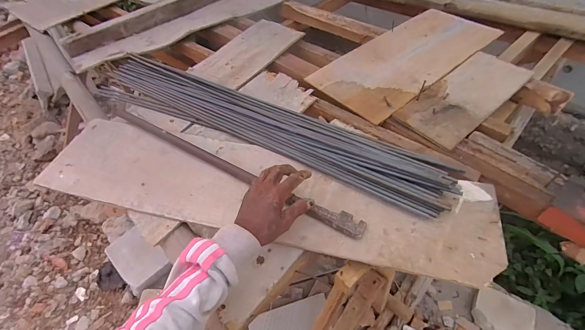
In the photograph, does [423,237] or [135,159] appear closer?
[423,237]

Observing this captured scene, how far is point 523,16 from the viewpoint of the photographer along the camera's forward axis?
40.85 inches

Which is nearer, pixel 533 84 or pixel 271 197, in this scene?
pixel 271 197

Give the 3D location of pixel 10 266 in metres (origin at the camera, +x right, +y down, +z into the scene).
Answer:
(-1.488, 0.533, 1.594)

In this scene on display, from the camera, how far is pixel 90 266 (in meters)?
1.560

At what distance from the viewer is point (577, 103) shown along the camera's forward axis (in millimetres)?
1451

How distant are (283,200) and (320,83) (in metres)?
0.428

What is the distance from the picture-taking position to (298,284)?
1.306 m

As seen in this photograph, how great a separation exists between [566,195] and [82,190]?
92.8cm

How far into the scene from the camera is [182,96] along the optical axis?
81.8 centimetres

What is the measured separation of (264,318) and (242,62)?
0.988 m

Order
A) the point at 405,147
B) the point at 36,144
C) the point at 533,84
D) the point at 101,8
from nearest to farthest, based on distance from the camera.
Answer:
the point at 405,147
the point at 533,84
the point at 101,8
the point at 36,144

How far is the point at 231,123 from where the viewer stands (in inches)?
28.92

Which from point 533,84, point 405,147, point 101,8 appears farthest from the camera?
point 101,8

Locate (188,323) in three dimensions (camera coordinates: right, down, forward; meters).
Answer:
(-0.123, 0.186, 0.355)

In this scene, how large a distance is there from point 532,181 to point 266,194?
49.3cm

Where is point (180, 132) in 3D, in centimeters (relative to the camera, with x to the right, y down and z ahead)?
(-27.0, -7.8, 72.9)

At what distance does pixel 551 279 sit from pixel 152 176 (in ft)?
6.580

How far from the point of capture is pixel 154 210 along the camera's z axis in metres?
0.588

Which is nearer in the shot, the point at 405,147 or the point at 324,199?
the point at 324,199

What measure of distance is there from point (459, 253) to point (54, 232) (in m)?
2.027

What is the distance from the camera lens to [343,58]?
868 millimetres

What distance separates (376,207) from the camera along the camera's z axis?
54.7cm
